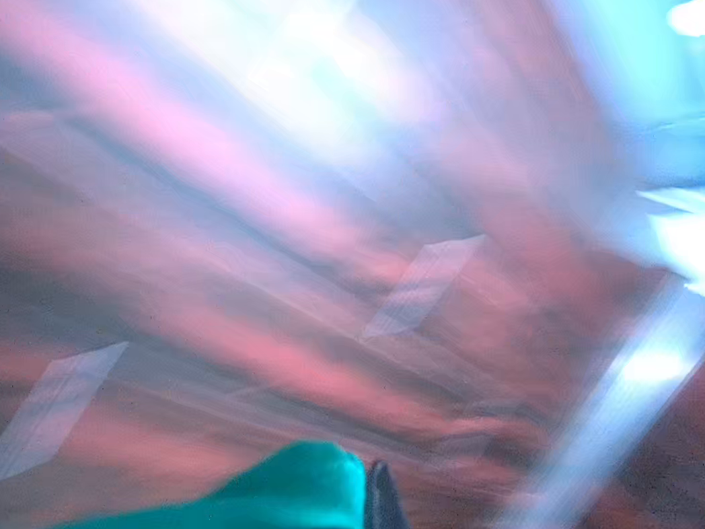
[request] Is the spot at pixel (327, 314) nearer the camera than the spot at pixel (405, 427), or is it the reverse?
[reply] The spot at pixel (327, 314), I think.
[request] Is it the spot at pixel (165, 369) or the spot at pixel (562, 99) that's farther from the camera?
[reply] The spot at pixel (562, 99) is further away.
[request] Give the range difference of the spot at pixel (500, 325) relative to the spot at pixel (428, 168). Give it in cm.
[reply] 15.8 centimetres farther.
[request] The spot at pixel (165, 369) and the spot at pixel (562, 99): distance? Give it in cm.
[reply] It comes to 47.3 centimetres.
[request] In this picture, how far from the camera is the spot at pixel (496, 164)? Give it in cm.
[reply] Somewhere near 47.7 centimetres.
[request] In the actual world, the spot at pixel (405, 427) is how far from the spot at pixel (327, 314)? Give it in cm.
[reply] Close to 20.7 centimetres.
